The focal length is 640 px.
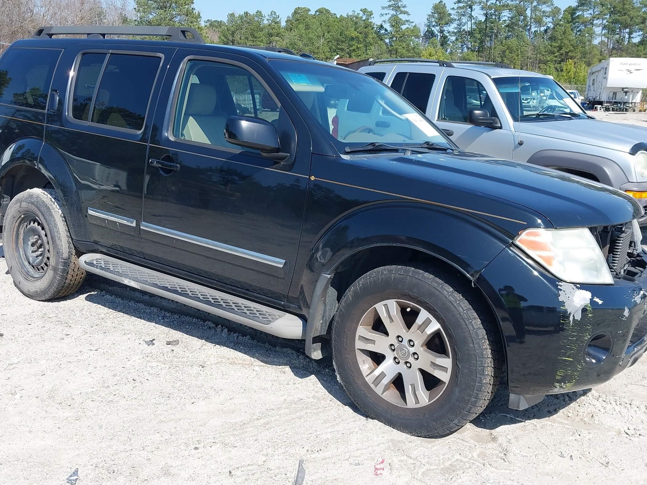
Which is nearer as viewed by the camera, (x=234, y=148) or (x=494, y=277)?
(x=494, y=277)

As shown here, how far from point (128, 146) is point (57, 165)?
81cm

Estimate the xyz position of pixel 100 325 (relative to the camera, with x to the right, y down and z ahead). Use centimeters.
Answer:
(-167, 62, 476)

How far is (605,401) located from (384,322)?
5.09ft

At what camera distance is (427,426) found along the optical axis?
3260 mm

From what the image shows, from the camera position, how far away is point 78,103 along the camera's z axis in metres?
4.74

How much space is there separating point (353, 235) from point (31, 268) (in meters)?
3.08

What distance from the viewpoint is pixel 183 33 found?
16.2 ft

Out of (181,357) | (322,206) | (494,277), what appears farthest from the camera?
(181,357)

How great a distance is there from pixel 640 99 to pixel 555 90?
42.0 m

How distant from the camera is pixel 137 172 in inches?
169

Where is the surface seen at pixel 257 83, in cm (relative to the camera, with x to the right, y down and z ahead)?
(-42, -101, 400)

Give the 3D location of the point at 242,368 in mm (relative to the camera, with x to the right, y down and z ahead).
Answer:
(-526, 816, 4148)

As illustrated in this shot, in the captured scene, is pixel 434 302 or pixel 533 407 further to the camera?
pixel 533 407

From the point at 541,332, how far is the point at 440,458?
32.2 inches

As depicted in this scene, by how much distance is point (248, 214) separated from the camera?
380 cm

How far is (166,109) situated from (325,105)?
3.63ft

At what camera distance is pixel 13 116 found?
5124mm

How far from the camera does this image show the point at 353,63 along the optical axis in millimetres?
10490

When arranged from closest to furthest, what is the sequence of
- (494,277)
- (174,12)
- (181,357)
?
1. (494,277)
2. (181,357)
3. (174,12)

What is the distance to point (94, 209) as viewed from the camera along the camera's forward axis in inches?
182

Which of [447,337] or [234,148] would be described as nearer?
[447,337]

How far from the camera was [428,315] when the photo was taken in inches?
126
